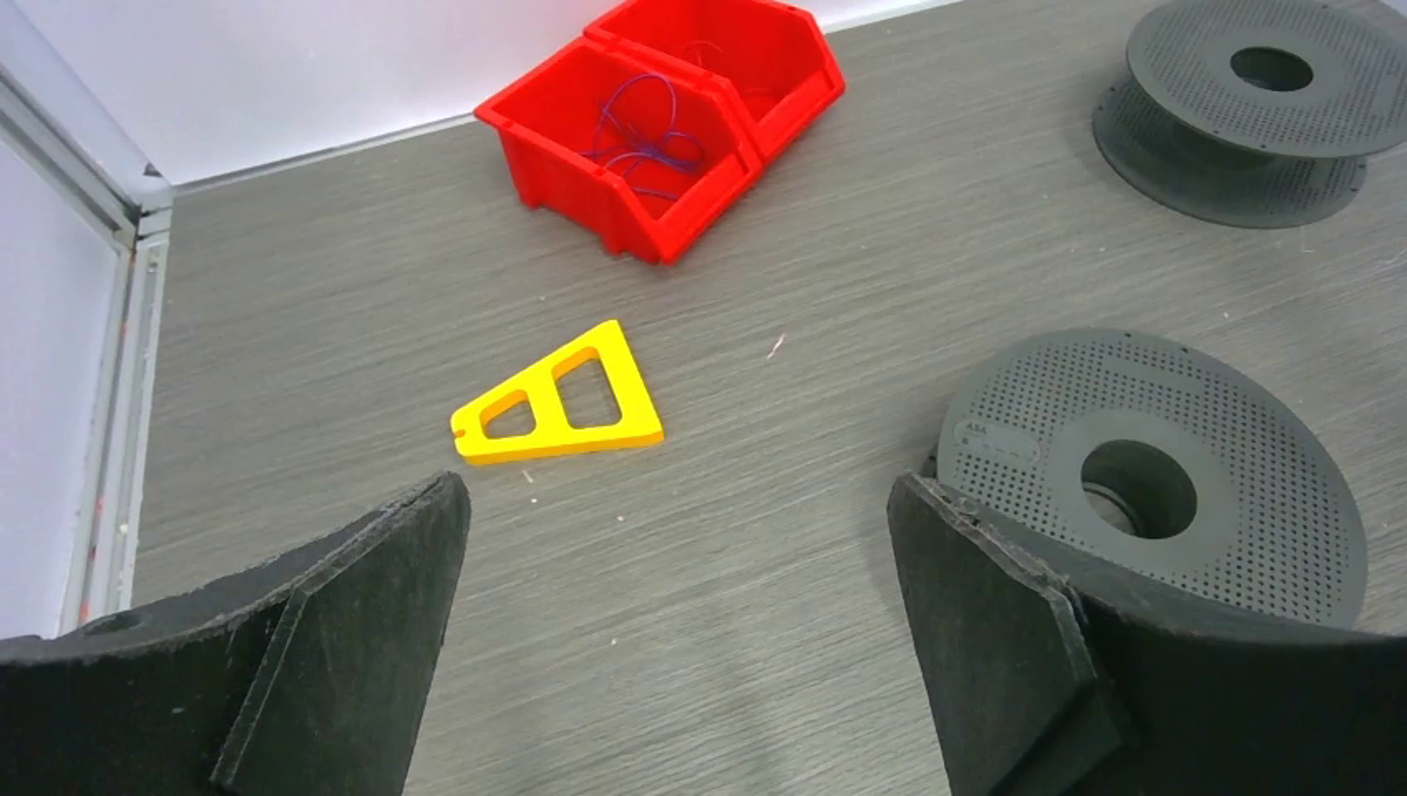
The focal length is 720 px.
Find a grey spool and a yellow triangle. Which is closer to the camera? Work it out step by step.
Grey spool: at (1105, 427), depth ≈ 37.5 cm
Yellow triangle: at (555, 440), depth ≈ 44.8 cm
Compare the depths: 37.5 < 44.8
Closer: grey spool
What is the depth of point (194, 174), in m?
0.64
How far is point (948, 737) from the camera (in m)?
0.12
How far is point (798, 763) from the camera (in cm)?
36.0
